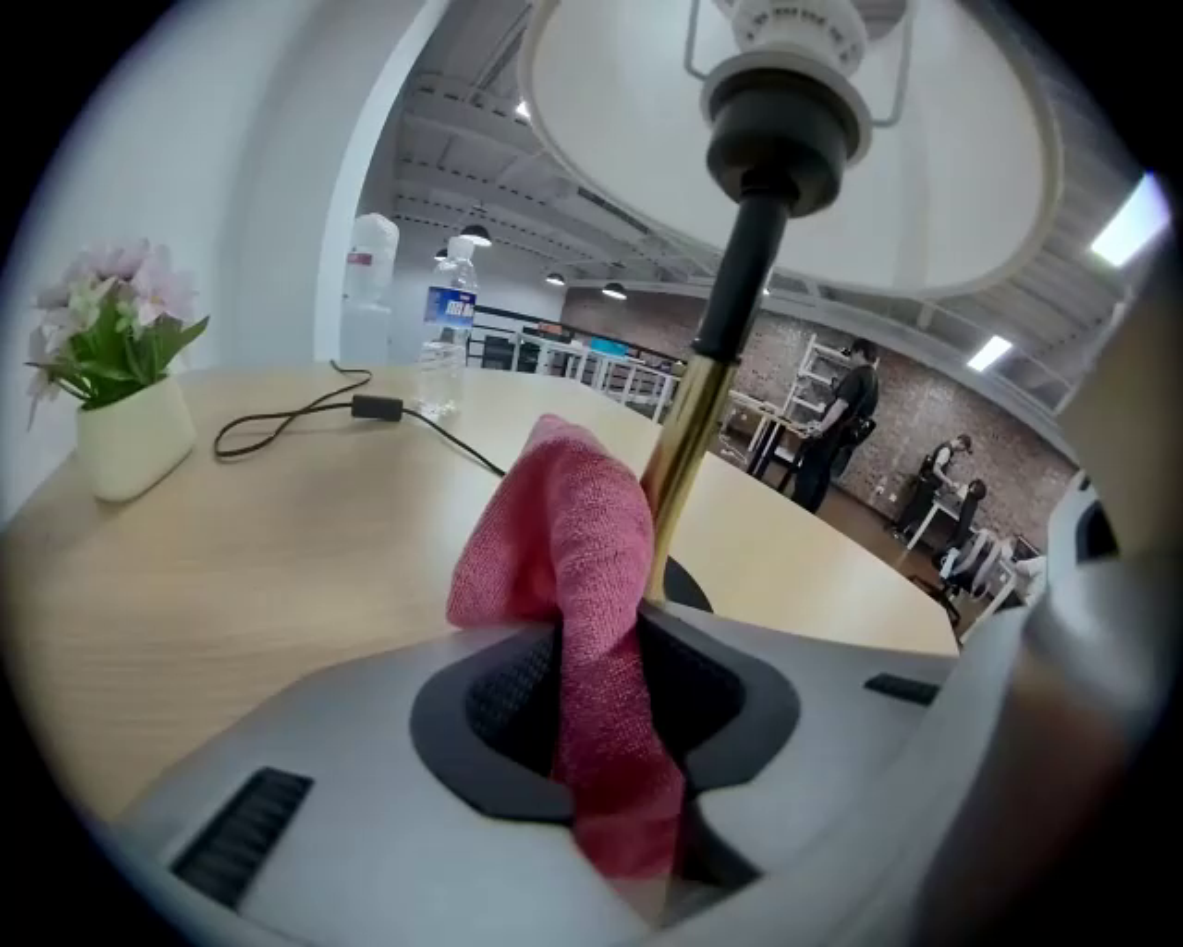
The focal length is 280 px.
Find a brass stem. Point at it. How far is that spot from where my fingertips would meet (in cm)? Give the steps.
Where the fingertips would meet: at (615, 591), depth ≈ 11.0 cm
Brass stem: at (668, 478), depth ≈ 10.1 cm
Forward = object depth - fingertip depth = 10.1 - 11.0 = -0.9 cm
Right of the fingertips ≈ 1.9 cm
Down from the fingertips ≈ -4.8 cm
Distance = sqrt(forward^2 + right^2 + down^2) = sqrt((-0.9)^2 + 1.9^2 + (-4.8)^2) = 5.2 cm
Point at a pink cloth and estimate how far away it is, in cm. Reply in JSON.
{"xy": [561, 541], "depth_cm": 8.0}
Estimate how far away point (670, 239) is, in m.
3.586
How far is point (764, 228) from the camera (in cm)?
6.3
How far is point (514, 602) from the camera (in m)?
0.090
